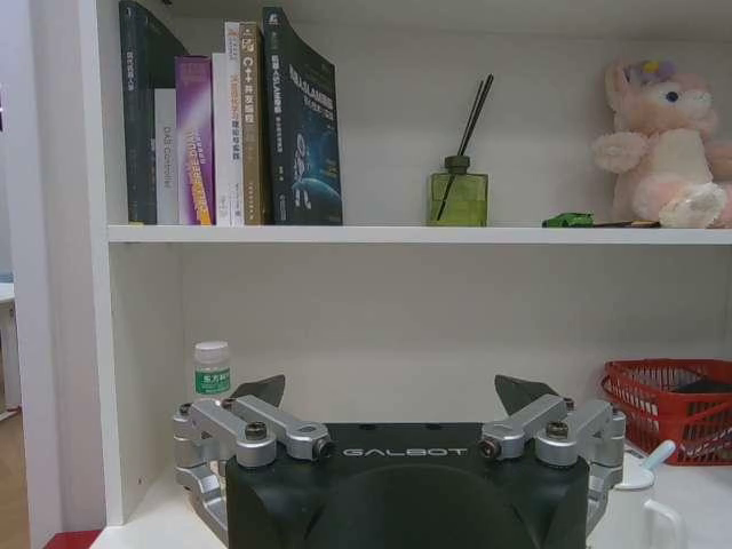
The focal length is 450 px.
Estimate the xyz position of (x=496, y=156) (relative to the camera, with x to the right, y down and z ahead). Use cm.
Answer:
(21.7, -21.0, 75.4)

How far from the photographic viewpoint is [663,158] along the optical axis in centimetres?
66.3

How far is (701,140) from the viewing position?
0.679 meters

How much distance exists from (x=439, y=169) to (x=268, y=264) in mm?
324

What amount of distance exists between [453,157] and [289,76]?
0.936 feet

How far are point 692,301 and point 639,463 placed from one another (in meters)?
0.489

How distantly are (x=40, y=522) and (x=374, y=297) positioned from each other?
2.186 ft

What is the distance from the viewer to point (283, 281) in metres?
0.745

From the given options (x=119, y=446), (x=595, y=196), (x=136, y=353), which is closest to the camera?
(x=119, y=446)

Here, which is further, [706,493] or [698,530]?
[706,493]

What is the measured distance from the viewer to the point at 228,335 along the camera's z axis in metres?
0.724

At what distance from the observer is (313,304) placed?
752mm

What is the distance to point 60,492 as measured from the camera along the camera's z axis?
2.445 feet

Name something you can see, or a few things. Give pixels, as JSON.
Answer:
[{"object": "thin dark pen", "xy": [623, 225]}]

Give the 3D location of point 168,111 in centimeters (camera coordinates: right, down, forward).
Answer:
(-24.4, -20.8, 54.8)

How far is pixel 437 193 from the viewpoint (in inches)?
28.05

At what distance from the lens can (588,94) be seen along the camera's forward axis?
75.5 cm

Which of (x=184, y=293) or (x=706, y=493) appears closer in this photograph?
(x=706, y=493)
